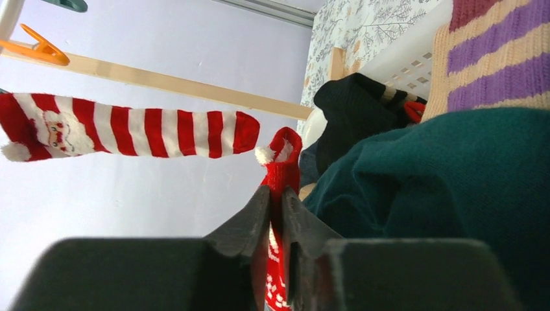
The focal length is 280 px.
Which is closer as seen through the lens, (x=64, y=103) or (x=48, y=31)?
(x=64, y=103)

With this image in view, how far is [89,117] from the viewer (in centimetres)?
25.7

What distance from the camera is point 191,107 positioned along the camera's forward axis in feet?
2.389

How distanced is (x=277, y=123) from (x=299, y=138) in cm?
62.1

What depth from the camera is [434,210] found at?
0.105 metres

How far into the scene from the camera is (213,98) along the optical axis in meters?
0.455

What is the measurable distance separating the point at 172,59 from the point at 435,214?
750 millimetres

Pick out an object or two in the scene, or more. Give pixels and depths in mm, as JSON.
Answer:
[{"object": "red patterned sock", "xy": [284, 153], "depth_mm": 155}]

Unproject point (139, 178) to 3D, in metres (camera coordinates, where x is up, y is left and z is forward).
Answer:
(-0.049, 0.346, 0.698)

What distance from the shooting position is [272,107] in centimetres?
47.4

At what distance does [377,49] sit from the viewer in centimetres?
41.5

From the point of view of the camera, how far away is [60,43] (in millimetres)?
660

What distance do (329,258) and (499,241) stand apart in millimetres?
78

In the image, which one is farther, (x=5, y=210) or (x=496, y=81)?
(x=5, y=210)

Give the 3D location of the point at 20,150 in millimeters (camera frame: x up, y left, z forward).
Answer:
(7, 233, 251)

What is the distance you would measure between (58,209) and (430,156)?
2.643ft

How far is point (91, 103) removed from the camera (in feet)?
0.842

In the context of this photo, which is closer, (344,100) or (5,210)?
(344,100)
